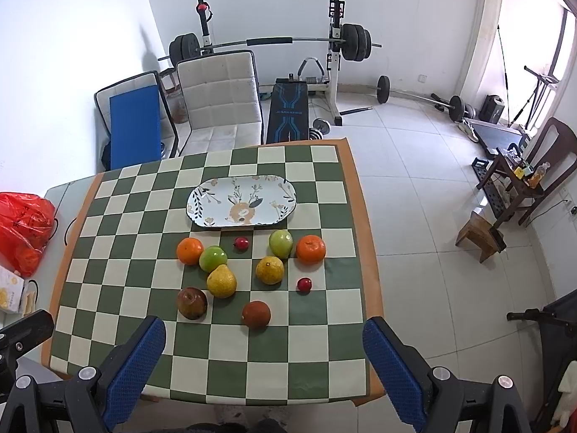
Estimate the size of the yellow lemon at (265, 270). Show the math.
True size ≈ 5.8 cm
Edge pixels: (255, 270), (284, 270)
Size in pixels = 284 - 255 = 29 px
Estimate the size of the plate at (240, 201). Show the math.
True size ≈ 28.2 cm
Edge pixels: (187, 203), (296, 198)
Size in pixels = √((296 - 187)² + (203 - 198)²) = 109 px
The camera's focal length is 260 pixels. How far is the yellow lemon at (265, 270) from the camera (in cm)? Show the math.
Depth = focal length × true size / size in pixels = 260 × 5.8 / 29 = 52.0 cm
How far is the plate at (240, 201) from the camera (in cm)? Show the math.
Depth = focal length × true size / size in pixels = 260 × 28.2 / 109 = 67.3 cm
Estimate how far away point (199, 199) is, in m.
0.669
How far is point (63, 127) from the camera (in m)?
0.874
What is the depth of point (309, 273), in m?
0.556
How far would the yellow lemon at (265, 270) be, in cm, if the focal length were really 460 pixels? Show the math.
Depth = focal length × true size / size in pixels = 460 × 5.8 / 29 = 92.0 cm
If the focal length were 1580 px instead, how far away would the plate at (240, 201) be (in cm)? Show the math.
Depth = focal length × true size / size in pixels = 1580 × 28.2 / 109 = 408.8 cm
